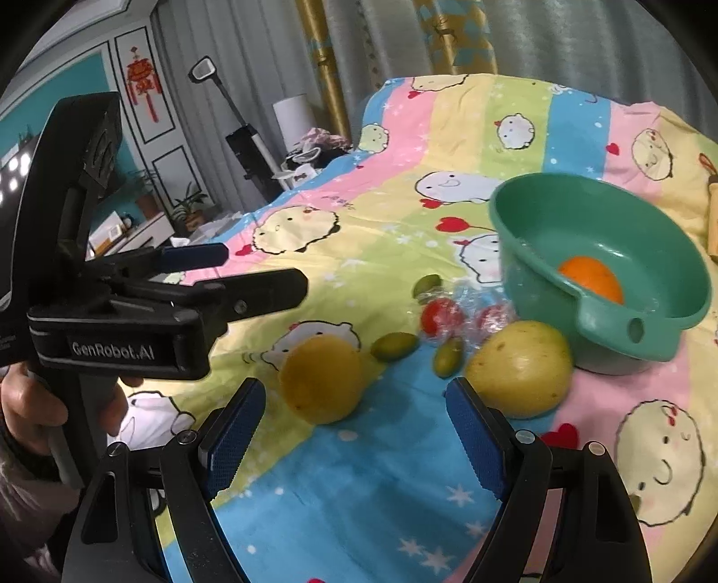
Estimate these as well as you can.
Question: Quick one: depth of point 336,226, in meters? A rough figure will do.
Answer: 0.37

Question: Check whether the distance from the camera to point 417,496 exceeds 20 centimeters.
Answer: No

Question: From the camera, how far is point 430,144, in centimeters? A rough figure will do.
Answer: 51

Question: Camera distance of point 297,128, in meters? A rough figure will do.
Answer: 1.00

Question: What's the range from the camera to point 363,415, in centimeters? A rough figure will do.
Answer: 17

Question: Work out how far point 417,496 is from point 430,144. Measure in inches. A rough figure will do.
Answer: 24

